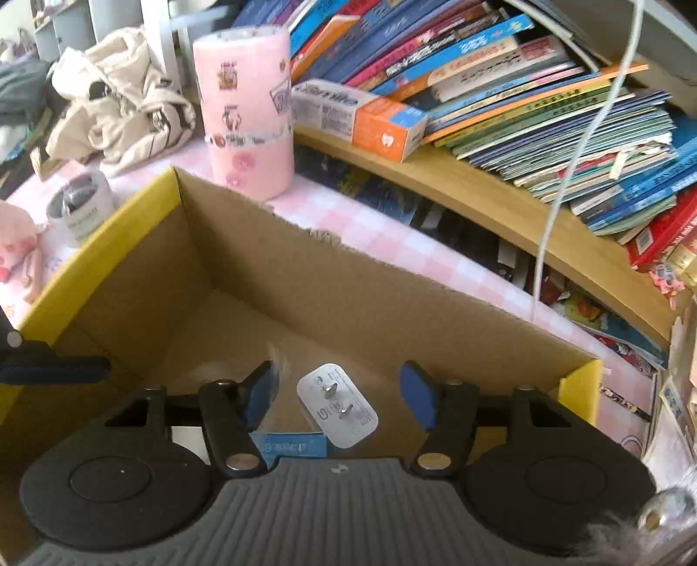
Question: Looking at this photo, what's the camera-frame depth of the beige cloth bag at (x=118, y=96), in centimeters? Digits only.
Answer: 30.3

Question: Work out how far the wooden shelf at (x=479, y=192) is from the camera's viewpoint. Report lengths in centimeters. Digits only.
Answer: 28.3

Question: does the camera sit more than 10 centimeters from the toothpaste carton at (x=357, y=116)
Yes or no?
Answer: Yes

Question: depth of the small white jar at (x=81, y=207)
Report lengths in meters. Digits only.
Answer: 0.244

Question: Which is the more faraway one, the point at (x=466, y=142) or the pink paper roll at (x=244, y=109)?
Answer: point at (x=466, y=142)

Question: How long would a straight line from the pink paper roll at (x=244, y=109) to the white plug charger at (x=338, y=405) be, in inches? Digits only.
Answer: 9.2

